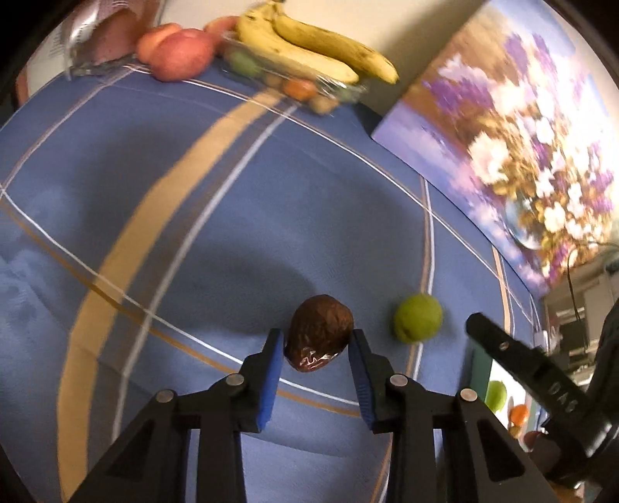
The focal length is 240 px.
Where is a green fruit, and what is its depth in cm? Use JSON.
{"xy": [418, 320], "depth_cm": 15.7}
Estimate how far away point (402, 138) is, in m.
0.256
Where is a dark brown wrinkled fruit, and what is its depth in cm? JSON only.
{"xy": [321, 325], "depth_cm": 11.5}
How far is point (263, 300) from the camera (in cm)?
14.2
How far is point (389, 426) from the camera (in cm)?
6.1
